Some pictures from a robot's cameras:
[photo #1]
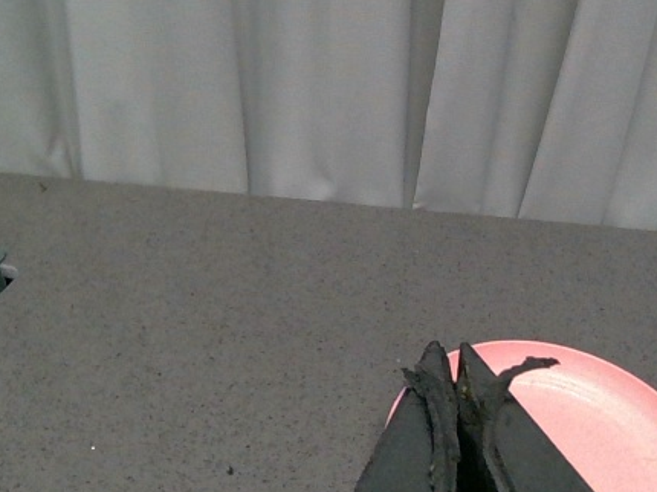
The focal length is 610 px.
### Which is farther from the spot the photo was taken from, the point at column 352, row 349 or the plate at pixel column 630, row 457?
the point at column 352, row 349

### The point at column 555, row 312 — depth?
56.3 centimeters

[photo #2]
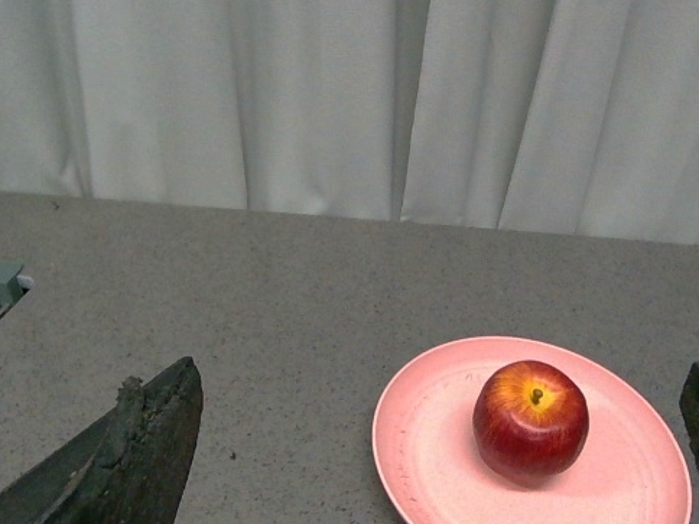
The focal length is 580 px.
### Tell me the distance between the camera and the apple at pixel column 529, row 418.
37.1 centimeters

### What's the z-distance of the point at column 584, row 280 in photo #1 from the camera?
60.7 centimeters

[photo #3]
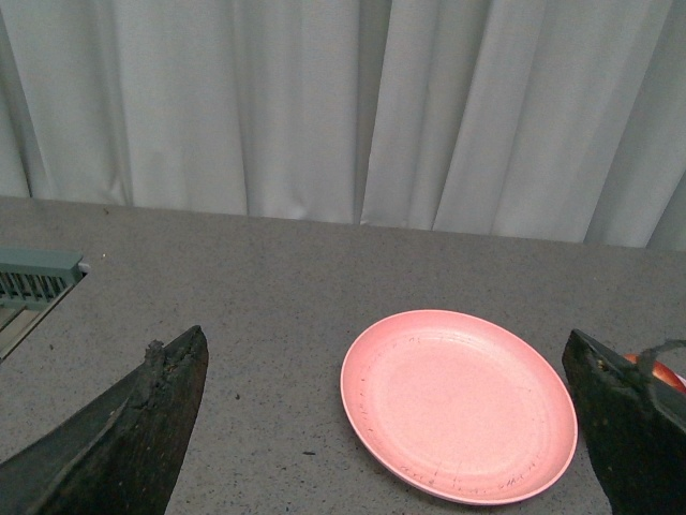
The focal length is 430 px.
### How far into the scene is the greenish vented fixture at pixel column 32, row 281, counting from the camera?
62.1 centimeters

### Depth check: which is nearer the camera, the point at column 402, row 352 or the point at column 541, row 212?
the point at column 402, row 352

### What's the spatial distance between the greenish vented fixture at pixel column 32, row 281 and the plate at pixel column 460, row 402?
61.5 centimeters

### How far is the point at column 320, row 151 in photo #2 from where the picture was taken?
72.1 centimeters

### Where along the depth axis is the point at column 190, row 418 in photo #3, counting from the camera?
9.0 centimeters

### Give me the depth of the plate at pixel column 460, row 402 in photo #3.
42.9 centimeters

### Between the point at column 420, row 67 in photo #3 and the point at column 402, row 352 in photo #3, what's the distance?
40.1 centimeters

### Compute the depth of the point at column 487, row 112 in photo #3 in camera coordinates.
62.5 centimeters

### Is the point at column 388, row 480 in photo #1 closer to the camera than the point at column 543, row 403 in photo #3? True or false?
true

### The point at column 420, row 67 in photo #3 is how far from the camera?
60.4 centimeters

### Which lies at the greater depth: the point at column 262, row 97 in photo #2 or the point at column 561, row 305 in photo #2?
the point at column 262, row 97 in photo #2

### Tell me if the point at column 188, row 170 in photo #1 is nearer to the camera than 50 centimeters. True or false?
false

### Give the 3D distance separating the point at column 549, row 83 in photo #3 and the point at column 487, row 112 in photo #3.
9.4 centimeters

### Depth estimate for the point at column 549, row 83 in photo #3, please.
61.1 centimeters

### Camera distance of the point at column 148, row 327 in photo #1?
54.6 centimeters

